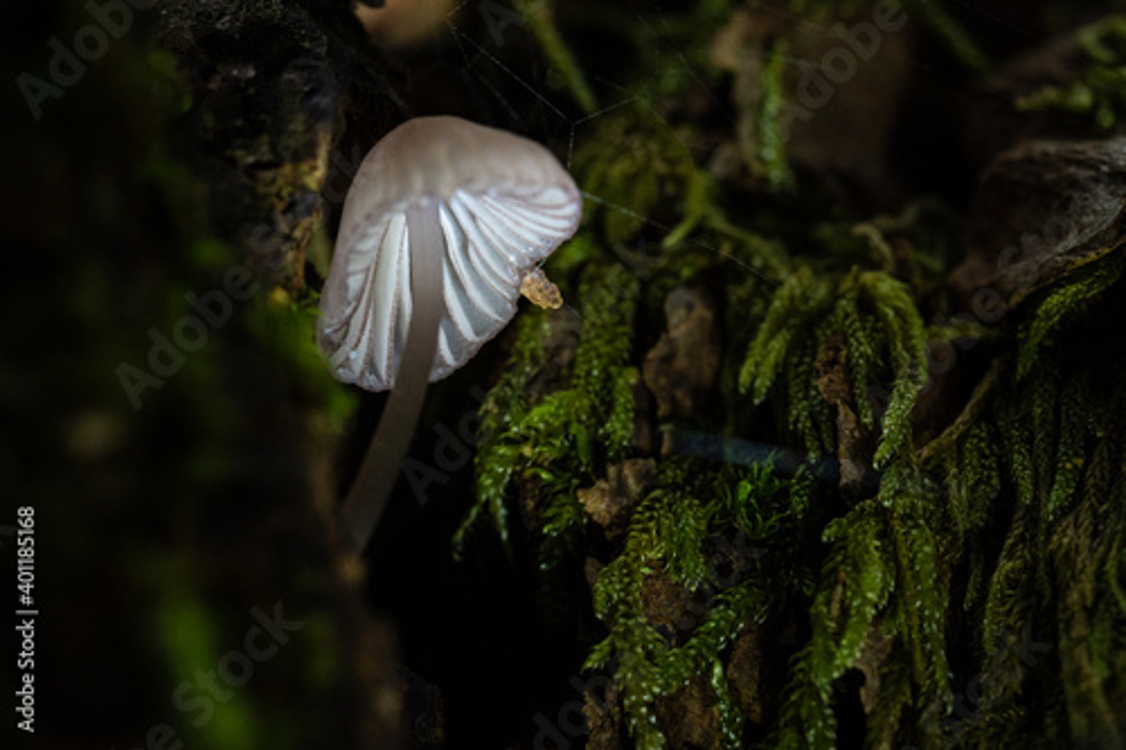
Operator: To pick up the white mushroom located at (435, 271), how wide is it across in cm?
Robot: Around 1.8 cm, I'd say.
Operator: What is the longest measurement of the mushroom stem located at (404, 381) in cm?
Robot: close to 2.7 cm
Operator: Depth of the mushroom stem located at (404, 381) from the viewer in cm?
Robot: The camera is 8.4 cm from the mushroom stem located at (404, 381).
